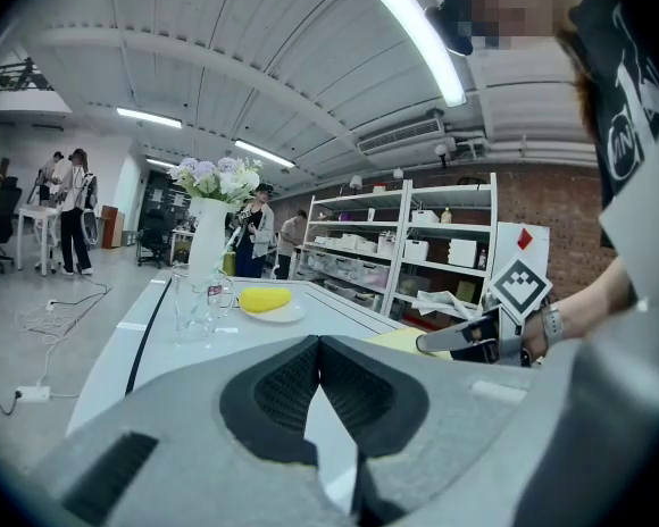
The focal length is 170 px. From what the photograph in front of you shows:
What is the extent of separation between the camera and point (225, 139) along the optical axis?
2.708 m

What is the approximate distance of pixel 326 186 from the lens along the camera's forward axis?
4.214 meters

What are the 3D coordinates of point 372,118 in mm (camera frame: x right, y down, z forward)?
(645, -2054, 1949)

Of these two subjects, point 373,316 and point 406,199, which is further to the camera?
point 406,199

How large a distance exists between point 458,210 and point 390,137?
139.3 centimetres

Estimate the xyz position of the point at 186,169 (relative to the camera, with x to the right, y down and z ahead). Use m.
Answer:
(-0.330, -0.215, 0.288)

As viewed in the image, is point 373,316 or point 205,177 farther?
point 373,316

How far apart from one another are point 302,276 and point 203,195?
111.52 inches

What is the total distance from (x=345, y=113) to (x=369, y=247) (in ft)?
6.465

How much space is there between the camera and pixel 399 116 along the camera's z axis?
5.873 ft

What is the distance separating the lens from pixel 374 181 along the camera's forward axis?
10.460 feet

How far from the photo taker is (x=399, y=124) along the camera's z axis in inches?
76.14

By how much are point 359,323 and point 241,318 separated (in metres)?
0.278

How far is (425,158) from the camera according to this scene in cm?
222.6

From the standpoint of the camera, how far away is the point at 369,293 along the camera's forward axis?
2.284m

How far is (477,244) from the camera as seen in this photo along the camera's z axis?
1.446 m

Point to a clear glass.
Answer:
(195,304)

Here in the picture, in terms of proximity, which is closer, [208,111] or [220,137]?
[208,111]
